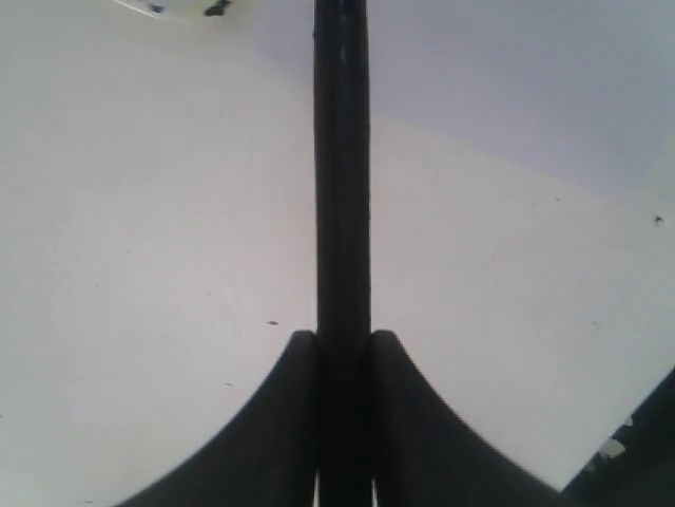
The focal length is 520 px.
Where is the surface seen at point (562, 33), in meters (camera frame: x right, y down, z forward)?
(0.107, -0.093, 0.249)

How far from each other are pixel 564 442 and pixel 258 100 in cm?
26.3

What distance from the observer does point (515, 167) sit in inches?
10.37

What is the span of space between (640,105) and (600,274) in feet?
0.293

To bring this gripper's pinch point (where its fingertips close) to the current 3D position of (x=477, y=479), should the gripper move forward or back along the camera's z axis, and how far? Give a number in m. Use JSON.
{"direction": "back", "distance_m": 0.055}

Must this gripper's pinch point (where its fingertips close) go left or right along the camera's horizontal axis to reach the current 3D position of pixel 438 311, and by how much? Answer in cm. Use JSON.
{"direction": "right", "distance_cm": 5.4}

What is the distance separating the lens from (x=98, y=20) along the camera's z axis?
0.226 meters

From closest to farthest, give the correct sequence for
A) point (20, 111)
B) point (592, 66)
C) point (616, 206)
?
1. point (20, 111)
2. point (592, 66)
3. point (616, 206)

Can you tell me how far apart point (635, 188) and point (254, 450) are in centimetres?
26.5

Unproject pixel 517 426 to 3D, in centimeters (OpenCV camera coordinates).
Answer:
(10.6, 11.5, 30.6)

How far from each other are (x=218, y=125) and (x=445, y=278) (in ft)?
0.458

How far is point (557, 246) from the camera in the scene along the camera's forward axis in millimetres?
277

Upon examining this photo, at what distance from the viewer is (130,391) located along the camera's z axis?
0.275 m

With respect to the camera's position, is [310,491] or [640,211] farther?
[640,211]

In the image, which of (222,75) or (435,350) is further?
(435,350)

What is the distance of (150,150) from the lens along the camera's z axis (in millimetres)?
243

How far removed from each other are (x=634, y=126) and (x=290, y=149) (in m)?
0.173

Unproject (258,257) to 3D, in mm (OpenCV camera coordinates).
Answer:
(-39, 14, 264)

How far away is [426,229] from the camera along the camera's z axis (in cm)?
26.8

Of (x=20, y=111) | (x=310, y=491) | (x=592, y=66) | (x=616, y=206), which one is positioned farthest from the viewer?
(x=616, y=206)

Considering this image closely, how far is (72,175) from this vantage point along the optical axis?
0.789 ft

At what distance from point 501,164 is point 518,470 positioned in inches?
8.46

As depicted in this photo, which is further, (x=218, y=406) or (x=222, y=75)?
(x=218, y=406)

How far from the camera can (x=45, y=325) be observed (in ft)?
0.843

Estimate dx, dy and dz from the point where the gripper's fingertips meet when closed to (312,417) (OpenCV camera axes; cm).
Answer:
(-0.6, 0.3, -2.4)

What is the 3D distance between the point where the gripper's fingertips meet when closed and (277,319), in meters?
0.158

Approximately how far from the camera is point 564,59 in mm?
252
